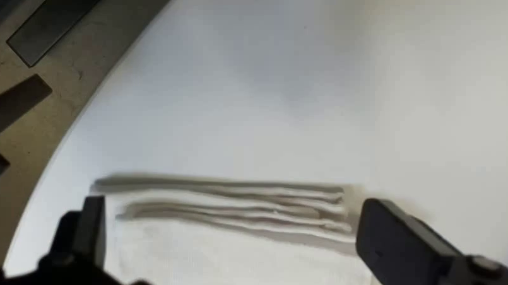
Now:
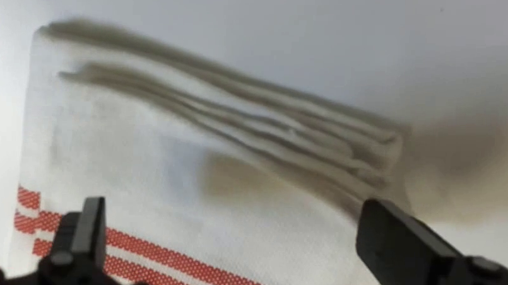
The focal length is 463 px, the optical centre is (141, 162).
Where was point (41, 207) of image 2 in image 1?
out of view
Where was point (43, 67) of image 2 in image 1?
hidden
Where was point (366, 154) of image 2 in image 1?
[328, 212]
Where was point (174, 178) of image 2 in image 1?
[207, 260]
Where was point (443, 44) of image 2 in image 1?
[350, 136]
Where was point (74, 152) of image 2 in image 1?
[133, 262]
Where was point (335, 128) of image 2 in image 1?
[302, 202]
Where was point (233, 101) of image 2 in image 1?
[232, 202]
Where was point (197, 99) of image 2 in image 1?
[208, 207]
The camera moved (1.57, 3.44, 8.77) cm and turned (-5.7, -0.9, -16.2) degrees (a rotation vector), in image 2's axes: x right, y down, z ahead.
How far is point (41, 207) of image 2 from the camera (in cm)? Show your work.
In image 1: out of view, so can't triangulate
Estimated depth ≈ 21.5 cm
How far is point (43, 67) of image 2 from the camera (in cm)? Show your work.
In image 1: hidden, so can't triangulate
Estimated depth ≈ 18.6 cm
